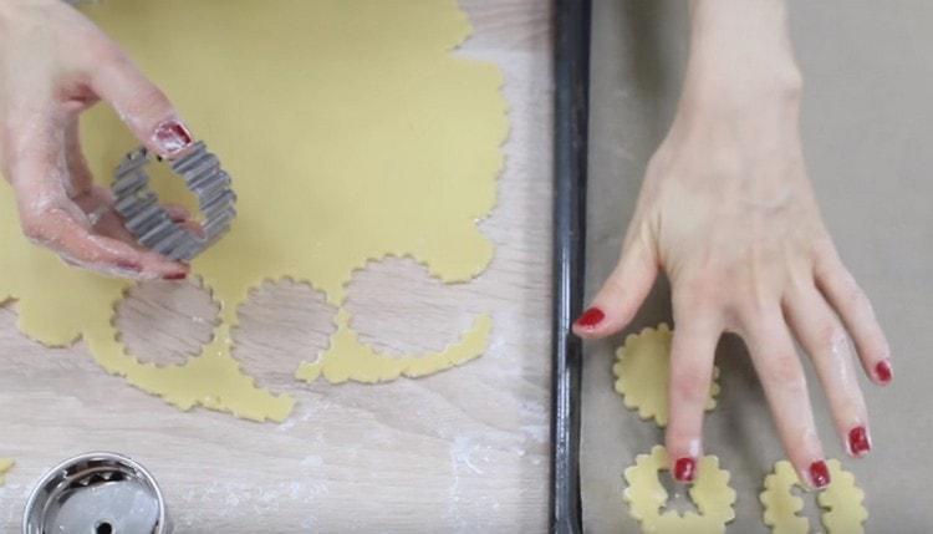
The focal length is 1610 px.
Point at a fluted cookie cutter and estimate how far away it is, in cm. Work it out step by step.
Pixel: (157, 215)
Edge pixels: (116, 197), (235, 209)
Apparent span = sqrt((235 - 116)^2 + (209 - 197)^2) = 120 px
True span: about 4.9 cm
Distance from the camera = focal length * true span / apparent span = 1610 * 4.9 / 120 = 65.7 cm
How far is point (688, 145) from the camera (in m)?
0.66
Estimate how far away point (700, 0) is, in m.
0.68
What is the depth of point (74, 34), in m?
0.62
